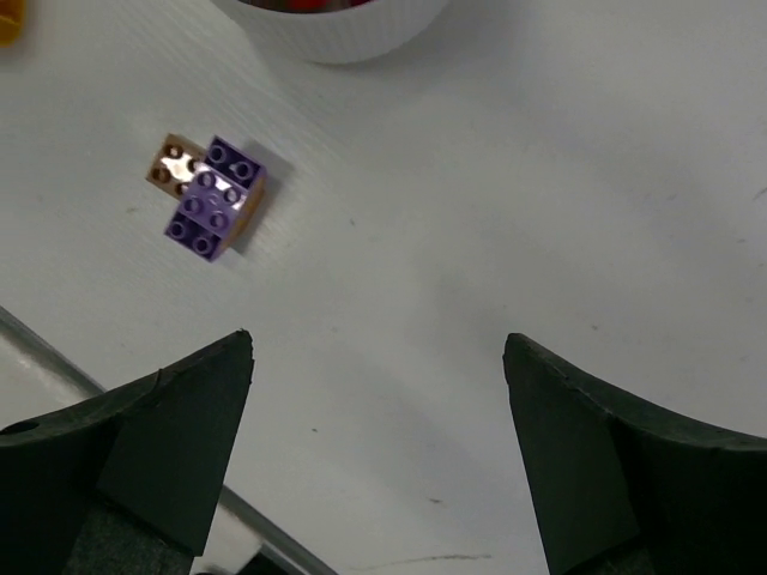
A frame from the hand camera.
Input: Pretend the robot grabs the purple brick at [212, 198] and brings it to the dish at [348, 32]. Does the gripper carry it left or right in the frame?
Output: right
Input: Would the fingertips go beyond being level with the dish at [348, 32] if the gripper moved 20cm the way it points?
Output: yes
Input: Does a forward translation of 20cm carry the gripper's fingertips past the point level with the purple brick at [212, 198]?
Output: yes
